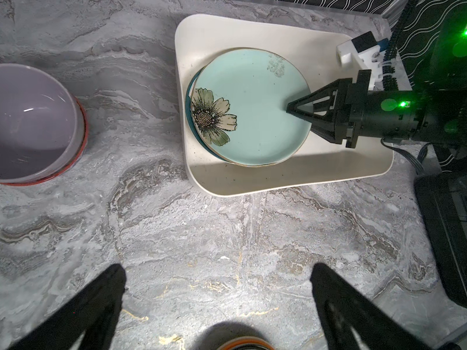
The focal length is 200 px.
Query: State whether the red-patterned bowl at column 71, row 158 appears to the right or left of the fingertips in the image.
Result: left
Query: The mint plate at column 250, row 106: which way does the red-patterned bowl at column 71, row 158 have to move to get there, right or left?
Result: right
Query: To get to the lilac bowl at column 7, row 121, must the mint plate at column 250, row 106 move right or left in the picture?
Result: left
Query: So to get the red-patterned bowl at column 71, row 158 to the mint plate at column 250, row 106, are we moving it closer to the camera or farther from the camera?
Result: farther
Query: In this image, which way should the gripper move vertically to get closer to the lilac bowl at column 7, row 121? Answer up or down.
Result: up
